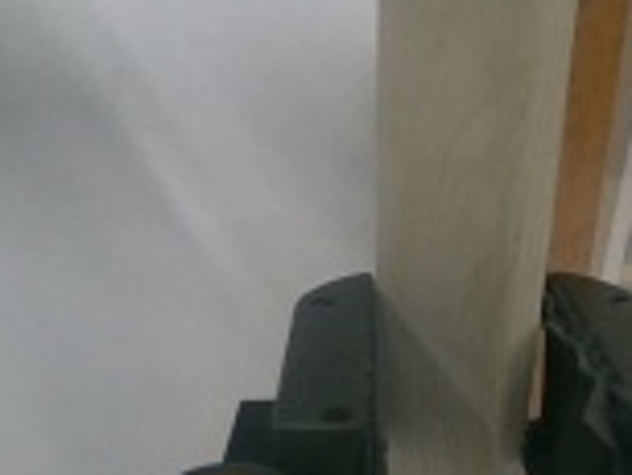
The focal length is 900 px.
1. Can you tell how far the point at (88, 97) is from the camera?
27.3 centimeters
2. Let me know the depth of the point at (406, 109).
8.7 centimeters
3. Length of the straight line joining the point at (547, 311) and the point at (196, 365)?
12.9 centimeters
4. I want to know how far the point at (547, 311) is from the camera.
9.4 centimeters
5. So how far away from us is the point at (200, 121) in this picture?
27.5 centimeters
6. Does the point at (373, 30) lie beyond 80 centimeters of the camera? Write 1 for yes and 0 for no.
0
